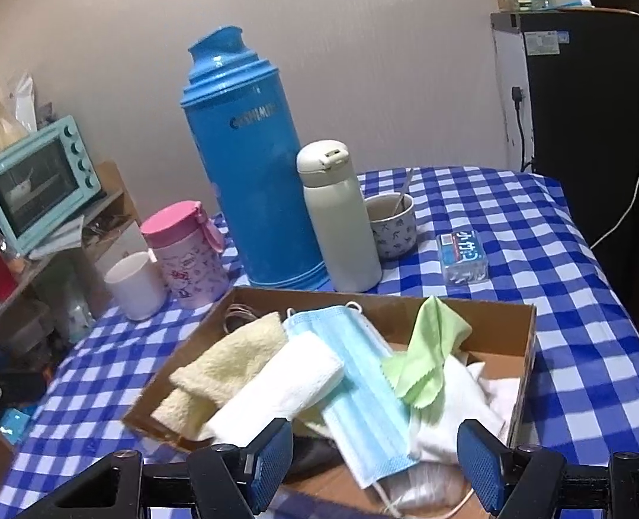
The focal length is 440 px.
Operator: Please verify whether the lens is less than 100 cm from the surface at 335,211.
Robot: yes
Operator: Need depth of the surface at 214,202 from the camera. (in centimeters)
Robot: 141.7 cm
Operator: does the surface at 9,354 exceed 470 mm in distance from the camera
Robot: yes
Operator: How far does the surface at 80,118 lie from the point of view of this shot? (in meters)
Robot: 1.296 m
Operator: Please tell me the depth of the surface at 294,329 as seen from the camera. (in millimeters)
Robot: 401 mm
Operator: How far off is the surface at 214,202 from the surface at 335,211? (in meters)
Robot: 0.990 m
